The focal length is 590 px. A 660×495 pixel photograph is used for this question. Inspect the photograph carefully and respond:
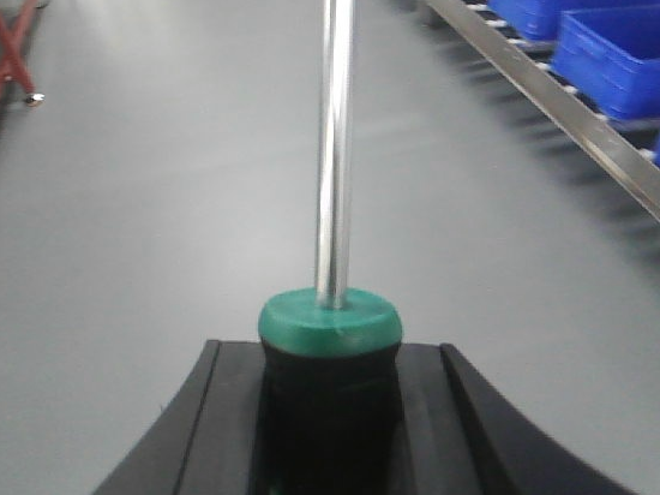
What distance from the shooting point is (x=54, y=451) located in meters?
1.36

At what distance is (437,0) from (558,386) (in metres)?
1.49

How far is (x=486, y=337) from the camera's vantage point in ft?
4.87

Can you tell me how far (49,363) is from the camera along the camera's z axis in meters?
1.53

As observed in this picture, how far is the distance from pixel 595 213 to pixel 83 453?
1505 millimetres

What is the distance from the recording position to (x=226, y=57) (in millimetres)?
2673

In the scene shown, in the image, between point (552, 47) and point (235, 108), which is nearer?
point (552, 47)

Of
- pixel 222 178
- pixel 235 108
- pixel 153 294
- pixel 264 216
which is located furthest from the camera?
pixel 235 108

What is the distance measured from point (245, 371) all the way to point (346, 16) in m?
0.07

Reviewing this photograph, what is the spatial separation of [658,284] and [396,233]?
701 mm

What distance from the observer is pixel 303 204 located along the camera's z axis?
1.90m

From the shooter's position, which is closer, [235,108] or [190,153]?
[190,153]

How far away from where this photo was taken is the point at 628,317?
1489mm

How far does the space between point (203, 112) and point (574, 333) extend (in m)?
1.59

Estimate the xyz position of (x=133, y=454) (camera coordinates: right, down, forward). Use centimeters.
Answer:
(-2.7, 2.8, 8.2)

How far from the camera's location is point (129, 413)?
1.41m

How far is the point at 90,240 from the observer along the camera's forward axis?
1850mm

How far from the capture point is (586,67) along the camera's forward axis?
61.09 inches

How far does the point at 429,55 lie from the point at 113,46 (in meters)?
1.49

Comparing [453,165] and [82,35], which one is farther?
[82,35]

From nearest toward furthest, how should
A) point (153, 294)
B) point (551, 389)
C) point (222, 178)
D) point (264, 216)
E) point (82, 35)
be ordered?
point (551, 389) < point (153, 294) < point (264, 216) < point (222, 178) < point (82, 35)

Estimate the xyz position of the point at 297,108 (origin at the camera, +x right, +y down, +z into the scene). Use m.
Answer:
(-0.130, -0.543, 2.309)

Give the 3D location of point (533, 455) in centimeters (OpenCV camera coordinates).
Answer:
(2.7, 2.7, 7.9)
